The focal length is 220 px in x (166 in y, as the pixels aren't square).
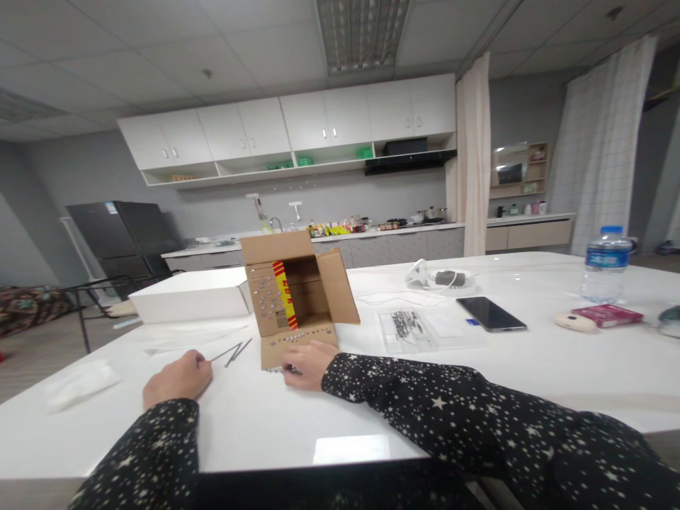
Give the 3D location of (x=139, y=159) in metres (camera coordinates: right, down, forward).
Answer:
(-2.102, -1.330, 2.477)

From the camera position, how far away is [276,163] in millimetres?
2603

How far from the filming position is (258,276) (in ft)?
1.59

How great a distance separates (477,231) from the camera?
6.873ft

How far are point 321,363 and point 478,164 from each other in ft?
7.66

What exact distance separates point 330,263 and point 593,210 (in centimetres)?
321.3

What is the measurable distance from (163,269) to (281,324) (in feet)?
10.42

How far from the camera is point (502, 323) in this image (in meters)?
0.46

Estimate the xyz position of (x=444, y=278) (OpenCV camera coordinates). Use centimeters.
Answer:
(30.7, 9.5, 63.6)

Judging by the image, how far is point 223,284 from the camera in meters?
0.67

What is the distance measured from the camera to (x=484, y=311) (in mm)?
510

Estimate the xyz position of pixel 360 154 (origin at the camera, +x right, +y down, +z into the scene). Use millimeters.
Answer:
(221, -1391, 2351)

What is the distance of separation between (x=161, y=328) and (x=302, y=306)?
473mm

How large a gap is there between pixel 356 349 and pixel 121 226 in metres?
3.34

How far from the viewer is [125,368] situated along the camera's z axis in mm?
496

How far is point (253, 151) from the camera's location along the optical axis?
230.3cm

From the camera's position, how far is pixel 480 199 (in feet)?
6.58

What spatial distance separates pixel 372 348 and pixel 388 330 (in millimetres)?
72
